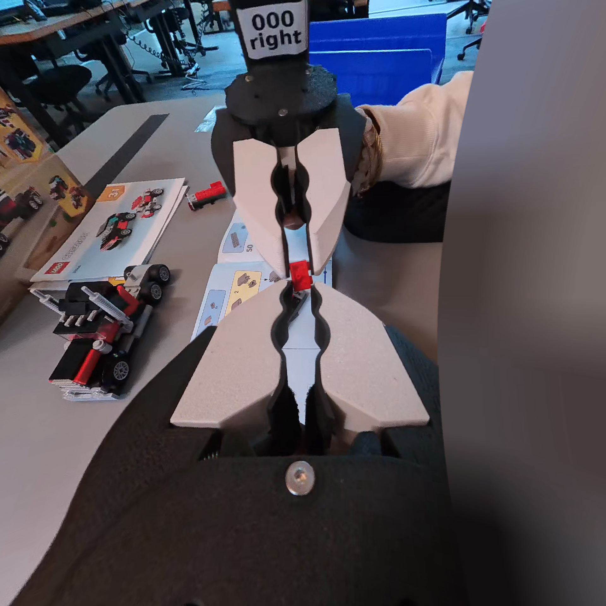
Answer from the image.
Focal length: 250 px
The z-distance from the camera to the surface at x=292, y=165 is 181 mm.
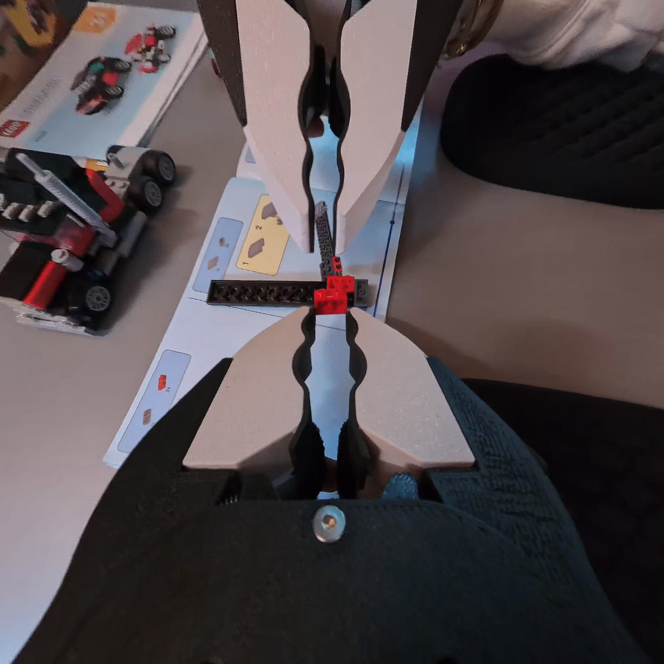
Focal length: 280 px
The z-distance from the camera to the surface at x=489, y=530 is 49 mm.
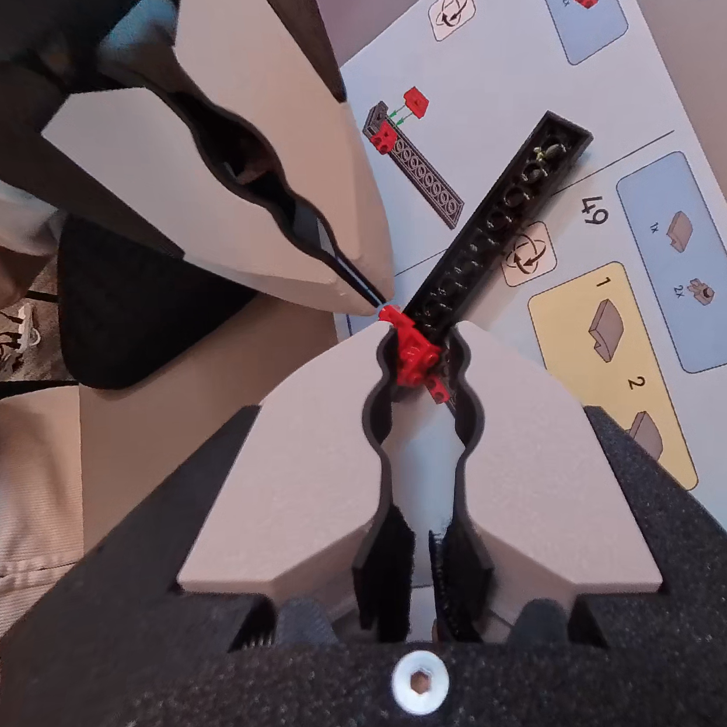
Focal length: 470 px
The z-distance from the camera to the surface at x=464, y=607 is 128 mm.
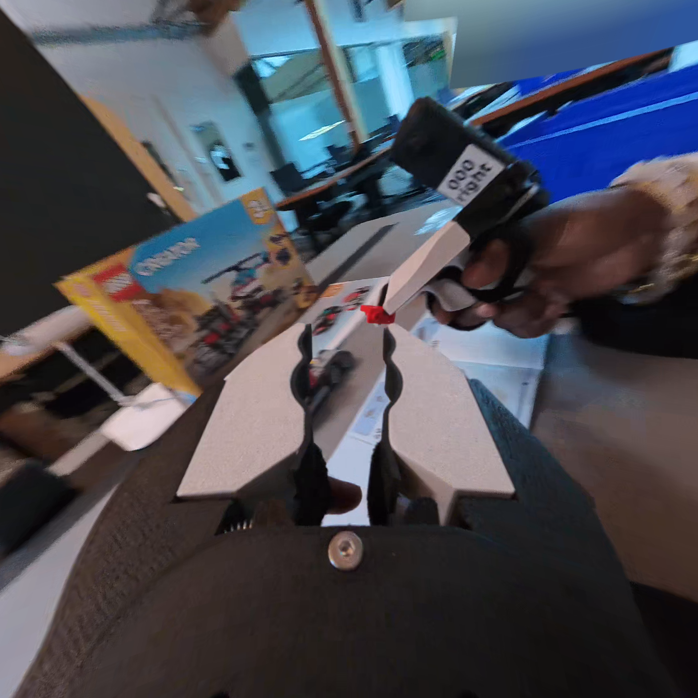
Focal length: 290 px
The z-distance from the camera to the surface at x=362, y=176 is 2579 mm.
